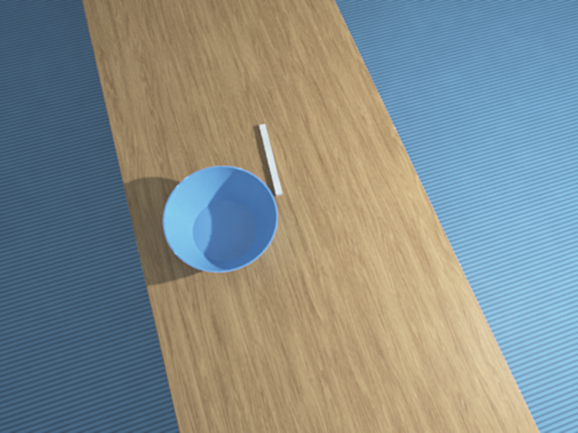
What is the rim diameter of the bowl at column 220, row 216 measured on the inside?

~8.1 in

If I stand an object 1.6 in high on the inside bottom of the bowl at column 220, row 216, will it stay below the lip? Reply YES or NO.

YES

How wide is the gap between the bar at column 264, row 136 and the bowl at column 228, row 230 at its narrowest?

~2.1 in

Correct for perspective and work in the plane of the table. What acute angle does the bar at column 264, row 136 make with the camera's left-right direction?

~77 degrees

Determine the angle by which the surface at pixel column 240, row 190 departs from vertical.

~30 degrees

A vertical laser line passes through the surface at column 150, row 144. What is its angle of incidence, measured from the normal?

~0 degrees

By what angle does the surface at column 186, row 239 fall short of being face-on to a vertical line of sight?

~59 degrees

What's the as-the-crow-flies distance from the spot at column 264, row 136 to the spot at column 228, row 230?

~9.0 in

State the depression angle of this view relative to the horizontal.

~69 degrees

